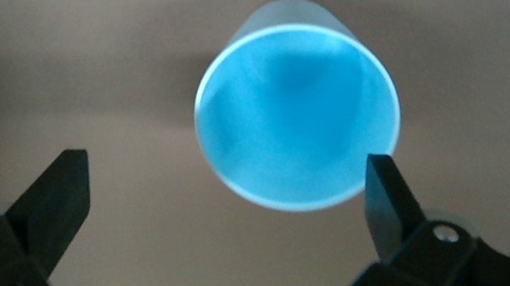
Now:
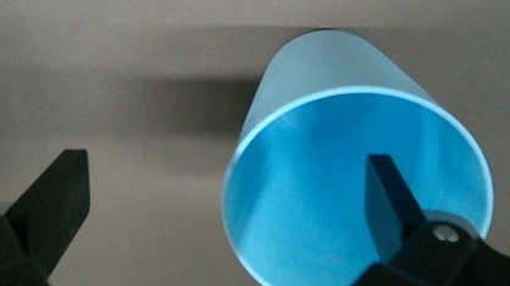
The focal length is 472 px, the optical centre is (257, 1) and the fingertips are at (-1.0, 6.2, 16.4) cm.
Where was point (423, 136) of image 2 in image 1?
[362, 86]
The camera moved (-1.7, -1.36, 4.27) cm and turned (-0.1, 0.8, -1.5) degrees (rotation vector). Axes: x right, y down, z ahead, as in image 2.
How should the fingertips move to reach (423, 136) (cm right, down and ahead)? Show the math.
Same point in image 1: (362, 86)
Lens distortion: small
Without the rotation = (362, 86) rotated by (0.1, -0.8, 1.5) degrees = (353, 88)
Shift in x = 353 - 423 = -70 px
Pixels from centre = 353 - 257 = 96 px
Depth = (focal length * move right - pixels from centre * move ahead) / shift = (472 * (-1.7) - 96 * 4.27) / (-70) = (-802.4 - 409.92) / (-70) = -1212.32 / (-70) = 17.3 cm
Right of the camera = (x - centre x) * depth / focal length = (423 - 257) * 17.3 / 472 = 6.1 cm
Down from the camera = (y - centre y) * depth / focal length = (136 - 1) * 17.3 / 472 = 4.9 cm
Offset = (right, down, depth) - fingertips = (6.1, 4.9, 17.3) - (-1.0, 6.2, 16.4) = (7.1, -1.3, 0.9) cm
Is that point where the fingertips would close? no
